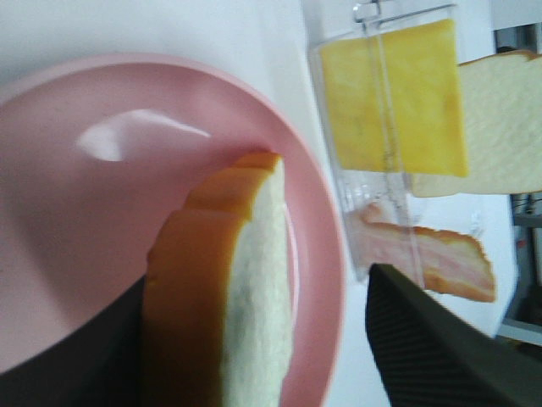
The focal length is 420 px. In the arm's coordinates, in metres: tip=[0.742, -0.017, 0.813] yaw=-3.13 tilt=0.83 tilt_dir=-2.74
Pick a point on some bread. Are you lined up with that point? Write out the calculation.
Bread: at (220, 322)
Where the gripper would land, going straight down: (136, 250)
Gap right in the picture ≈ -0.031 m (measured in the arm's xy plane; from this camera angle, the point appears right of the landing spot)
Gap up in the picture ≈ 0.006 m (measured in the arm's xy plane; from this camera angle, the point appears below the landing spot)
Picture right, in the arm's axes = (cos(yaw), sin(yaw)) = (cos(-3.13), sin(-3.13)) = (-1.000, -0.012)
Picture up, in the arm's axes = (-sin(yaw), cos(yaw)) = (0.012, -1.000)
Move = gap right × picture right + gap up × picture up = -0.031 × (-1.000, -0.012) + 0.006 × (0.012, -1.000) = (0.031, -0.006) m
Target = tip + move = (0.742, -0.017) + (0.031, -0.006) = (0.773, -0.023) m
Distance to move = √(0.031² + (-0.006)²) = 0.032 m
Lined up (within 0.02 m)? 0.032 ≥ 0.02, so no
